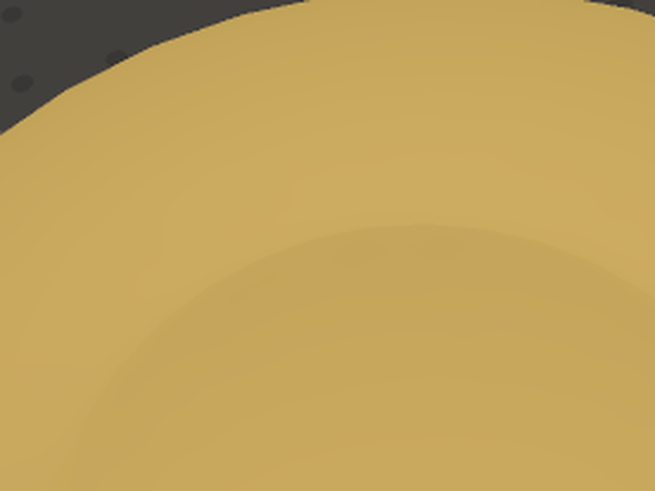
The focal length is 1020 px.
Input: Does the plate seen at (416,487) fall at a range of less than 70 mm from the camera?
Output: no
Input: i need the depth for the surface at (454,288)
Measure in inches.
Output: 7.1 in
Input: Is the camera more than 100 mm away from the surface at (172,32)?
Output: yes
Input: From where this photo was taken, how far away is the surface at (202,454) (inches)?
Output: 6.6 in
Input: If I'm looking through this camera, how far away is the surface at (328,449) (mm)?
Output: 166 mm
